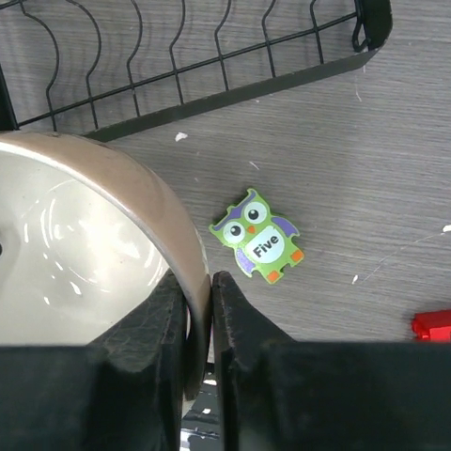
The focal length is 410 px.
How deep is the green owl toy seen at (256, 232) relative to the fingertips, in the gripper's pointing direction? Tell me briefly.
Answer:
Close to 12.2 centimeters.
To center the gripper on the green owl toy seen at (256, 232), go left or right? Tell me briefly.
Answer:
Pretty sure it's right.
